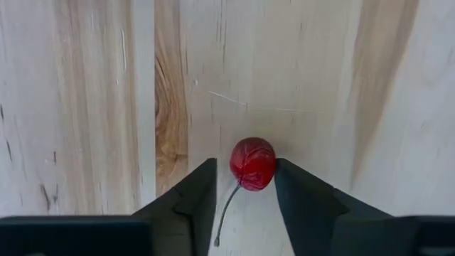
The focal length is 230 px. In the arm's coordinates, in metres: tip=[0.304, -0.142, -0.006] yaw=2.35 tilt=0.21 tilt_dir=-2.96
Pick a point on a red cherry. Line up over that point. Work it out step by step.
Red cherry: at (253, 163)
Going straight down, the gripper lands at: (250, 169)
Error right in the image ≈ -0.001 m
Error up in the image ≈ 0.006 m
Image right, in the arm's axes = (cos(yaw), sin(yaw)) = (cos(2.35), sin(2.35)) = (-0.703, 0.711)
Image up, in the arm's axes = (-sin(yaw), cos(yaw)) = (-0.711, -0.703)
Move = error right * image right + error up * image up = -0.001 * (-0.703, 0.711) + 0.006 * (-0.711, -0.703) = (-0.004, -0.005) m
Target = tip + move = (0.304, -0.142) + (-0.004, -0.005) = (0.300, -0.147) m
Length of the move = sqrt((-0.004)^2 + (-0.005)^2) = 0.006 m
Already lined up (within 0.02 m)? 0.006 < 0.02, so yes
